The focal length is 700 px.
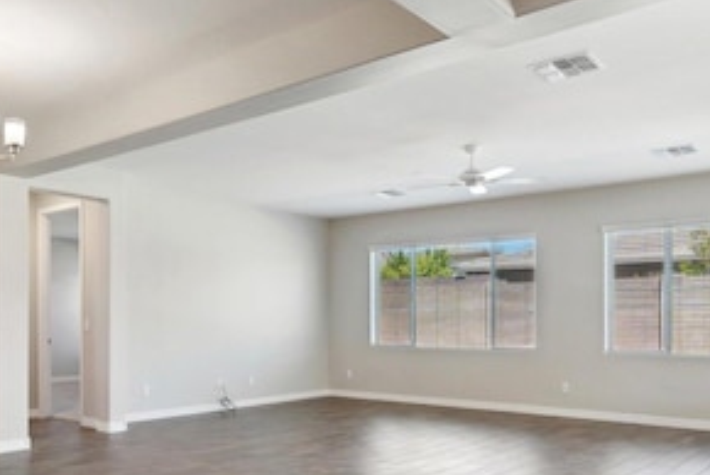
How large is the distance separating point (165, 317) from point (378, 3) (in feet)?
18.6

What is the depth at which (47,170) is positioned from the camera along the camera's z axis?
19.1ft

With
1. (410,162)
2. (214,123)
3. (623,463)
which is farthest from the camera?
(410,162)

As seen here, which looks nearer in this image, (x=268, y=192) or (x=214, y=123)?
(x=214, y=123)

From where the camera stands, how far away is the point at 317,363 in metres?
10.5

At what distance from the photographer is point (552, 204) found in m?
9.01

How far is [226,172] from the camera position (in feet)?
24.5

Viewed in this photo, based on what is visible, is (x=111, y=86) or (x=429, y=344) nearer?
(x=111, y=86)

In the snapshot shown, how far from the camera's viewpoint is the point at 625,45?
431 cm

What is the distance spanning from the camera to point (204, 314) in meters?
8.79

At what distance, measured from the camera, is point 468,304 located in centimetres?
962

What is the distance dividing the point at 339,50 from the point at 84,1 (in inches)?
50.7

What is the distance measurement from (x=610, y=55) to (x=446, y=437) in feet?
13.4

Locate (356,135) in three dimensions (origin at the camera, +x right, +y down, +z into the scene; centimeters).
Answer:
(-3, -83, 604)

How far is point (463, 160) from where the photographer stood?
7.06m

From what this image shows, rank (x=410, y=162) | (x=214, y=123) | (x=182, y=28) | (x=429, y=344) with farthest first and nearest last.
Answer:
(x=429, y=344) → (x=410, y=162) → (x=214, y=123) → (x=182, y=28)

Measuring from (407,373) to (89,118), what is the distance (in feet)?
20.6

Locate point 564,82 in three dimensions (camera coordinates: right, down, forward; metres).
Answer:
(1.29, -0.97, 4.87)

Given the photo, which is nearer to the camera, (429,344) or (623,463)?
(623,463)

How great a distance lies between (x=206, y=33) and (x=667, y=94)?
10.5ft

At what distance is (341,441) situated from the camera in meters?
6.73

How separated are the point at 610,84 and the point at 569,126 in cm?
96

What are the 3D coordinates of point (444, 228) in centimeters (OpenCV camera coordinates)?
(113, -8, 978)
